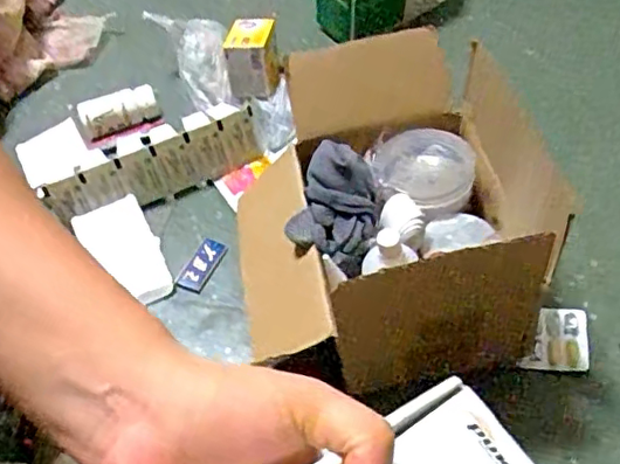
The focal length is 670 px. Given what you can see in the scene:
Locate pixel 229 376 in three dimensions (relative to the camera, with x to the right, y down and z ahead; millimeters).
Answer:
(-29, 53, 250)

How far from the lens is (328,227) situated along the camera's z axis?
1.764 ft

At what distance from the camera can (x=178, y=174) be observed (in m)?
0.663

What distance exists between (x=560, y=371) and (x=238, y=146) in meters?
0.363

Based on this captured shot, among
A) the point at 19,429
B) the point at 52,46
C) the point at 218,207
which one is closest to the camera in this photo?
the point at 19,429

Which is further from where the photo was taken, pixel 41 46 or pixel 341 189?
pixel 41 46

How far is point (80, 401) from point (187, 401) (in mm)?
42

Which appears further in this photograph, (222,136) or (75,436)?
(222,136)

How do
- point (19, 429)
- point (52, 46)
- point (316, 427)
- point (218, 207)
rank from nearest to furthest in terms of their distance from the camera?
1. point (316, 427)
2. point (19, 429)
3. point (218, 207)
4. point (52, 46)

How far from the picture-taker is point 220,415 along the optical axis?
0.247m

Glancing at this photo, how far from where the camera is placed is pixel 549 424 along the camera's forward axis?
508 mm

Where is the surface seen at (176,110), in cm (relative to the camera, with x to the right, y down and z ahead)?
(-15.8, -14.5, 80.3)

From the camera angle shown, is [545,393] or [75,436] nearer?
[75,436]

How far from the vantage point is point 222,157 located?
66.6 cm

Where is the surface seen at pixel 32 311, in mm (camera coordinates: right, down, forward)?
(-108, 31, 267)

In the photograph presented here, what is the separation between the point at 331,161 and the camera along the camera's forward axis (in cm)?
52.4

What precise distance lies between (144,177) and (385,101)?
34.9 centimetres

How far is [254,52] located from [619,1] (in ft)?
1.214

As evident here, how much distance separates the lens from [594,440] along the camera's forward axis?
498mm

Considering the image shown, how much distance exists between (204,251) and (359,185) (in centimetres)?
17.9

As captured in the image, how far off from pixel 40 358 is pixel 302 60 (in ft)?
2.663

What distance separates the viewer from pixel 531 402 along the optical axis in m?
0.519

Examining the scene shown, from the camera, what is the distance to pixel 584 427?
504mm
